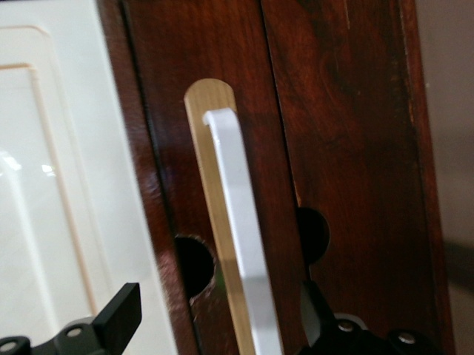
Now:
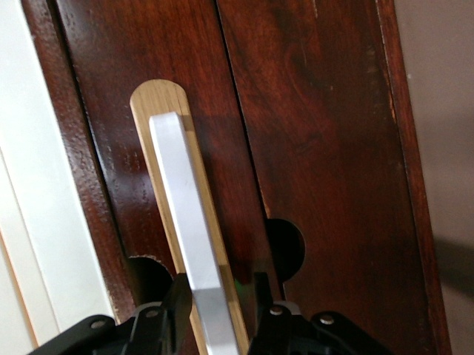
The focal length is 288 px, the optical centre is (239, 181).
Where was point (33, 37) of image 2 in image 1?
[105, 37]
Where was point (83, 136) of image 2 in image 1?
[143, 126]
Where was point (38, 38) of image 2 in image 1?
[109, 38]
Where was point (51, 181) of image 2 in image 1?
[112, 165]
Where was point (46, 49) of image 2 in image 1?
[115, 48]
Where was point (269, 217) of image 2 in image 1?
[299, 205]
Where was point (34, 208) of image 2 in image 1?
[97, 189]
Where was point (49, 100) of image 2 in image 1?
[115, 94]
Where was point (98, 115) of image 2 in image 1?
[156, 108]
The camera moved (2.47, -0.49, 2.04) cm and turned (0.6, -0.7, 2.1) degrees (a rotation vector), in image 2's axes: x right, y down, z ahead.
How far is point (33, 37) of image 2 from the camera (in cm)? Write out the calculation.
Match in image 1: (105, 37)
Lens distortion: small
With the camera's turn undone = (105, 37) rotated by (-0.6, 0.7, -2.1) degrees = (105, 46)
Parallax in x = 105 - 33 = 72 px
Pixels from centre = 105 - 239 = -134 px
Depth = (focal length * move right - pixels from centre * move ahead) / parallax = (288 * 2.47 - (-134) * 2.04) / 72 = (711.36 - (-273.36)) / 72 = 984.72 / 72 = 13.7 cm
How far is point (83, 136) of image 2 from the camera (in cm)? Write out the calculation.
Match in image 1: (143, 126)
Lens distortion: small
With the camera's turn undone = (143, 126) rotated by (-0.6, 0.7, -2.1) degrees = (145, 133)
Parallax in x = 145 - 83 = 62 px
Pixels from centre = 145 - 239 = -94 px
Depth = (focal length * move right - pixels from centre * move ahead) / parallax = (288 * 2.47 - (-94) * 2.04) / 62 = (711.36 - (-191.76)) / 62 = 903.12 / 62 = 14.6 cm
